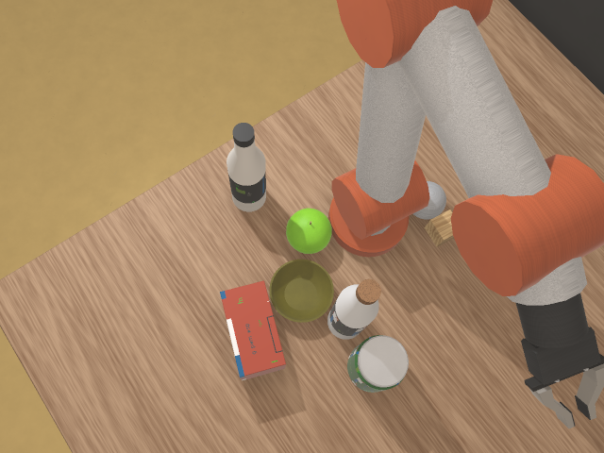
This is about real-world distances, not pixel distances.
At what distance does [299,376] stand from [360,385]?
10.0 centimetres

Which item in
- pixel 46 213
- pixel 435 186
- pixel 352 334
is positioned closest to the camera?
pixel 352 334

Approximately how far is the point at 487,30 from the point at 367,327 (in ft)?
2.192

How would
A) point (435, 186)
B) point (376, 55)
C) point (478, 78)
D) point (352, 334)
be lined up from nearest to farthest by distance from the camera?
point (478, 78) → point (376, 55) → point (352, 334) → point (435, 186)

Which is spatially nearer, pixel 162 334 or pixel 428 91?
pixel 428 91

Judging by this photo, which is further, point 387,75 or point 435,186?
point 435,186

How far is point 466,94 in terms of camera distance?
0.507 metres

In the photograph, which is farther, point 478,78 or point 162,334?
point 162,334

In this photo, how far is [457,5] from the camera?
0.505 meters

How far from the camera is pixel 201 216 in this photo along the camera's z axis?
0.956m

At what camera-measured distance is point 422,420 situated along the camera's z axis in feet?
2.835

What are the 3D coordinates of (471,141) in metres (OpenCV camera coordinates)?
(0.160, -0.080, 0.516)

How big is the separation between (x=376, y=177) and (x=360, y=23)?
257 millimetres

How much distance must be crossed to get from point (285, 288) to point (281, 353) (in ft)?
0.446

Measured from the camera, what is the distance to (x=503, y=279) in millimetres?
533

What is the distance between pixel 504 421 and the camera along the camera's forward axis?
0.871 m

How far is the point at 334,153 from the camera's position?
39.81 inches

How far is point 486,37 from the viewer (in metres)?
1.119

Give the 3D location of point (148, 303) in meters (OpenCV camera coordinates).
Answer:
(-0.252, 0.127, 0.900)

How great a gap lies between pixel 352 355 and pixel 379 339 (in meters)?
0.067

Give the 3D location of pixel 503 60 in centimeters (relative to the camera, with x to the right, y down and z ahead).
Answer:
(40.5, -33.3, 110.2)

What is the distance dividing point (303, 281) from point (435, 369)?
0.258 metres

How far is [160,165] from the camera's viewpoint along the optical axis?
5.649 feet
